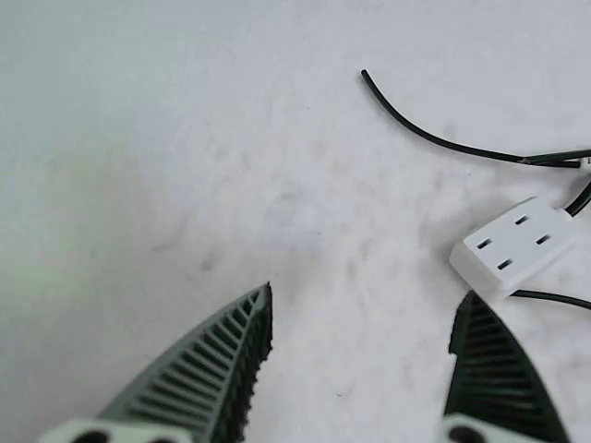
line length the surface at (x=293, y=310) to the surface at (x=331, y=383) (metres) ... 0.032
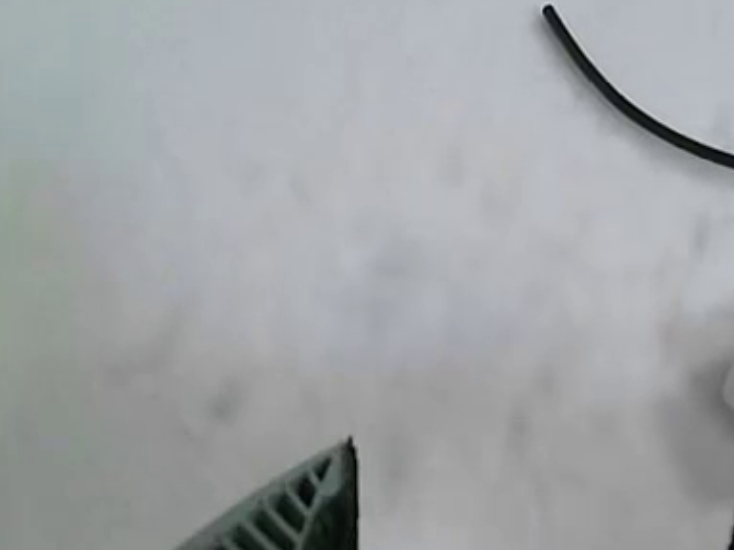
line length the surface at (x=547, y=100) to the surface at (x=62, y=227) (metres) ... 0.115
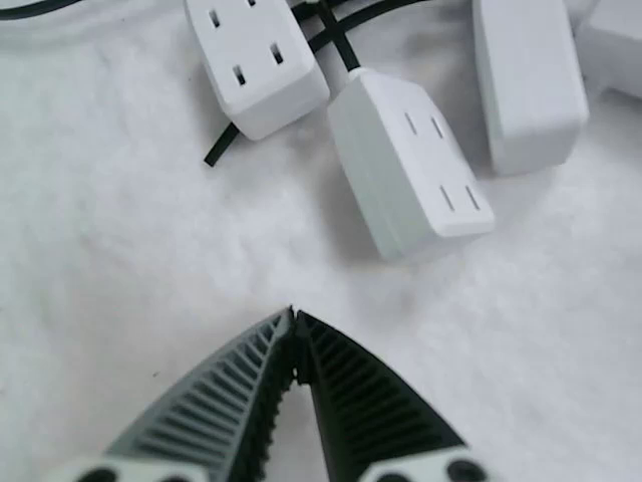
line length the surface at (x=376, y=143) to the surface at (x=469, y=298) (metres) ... 0.049
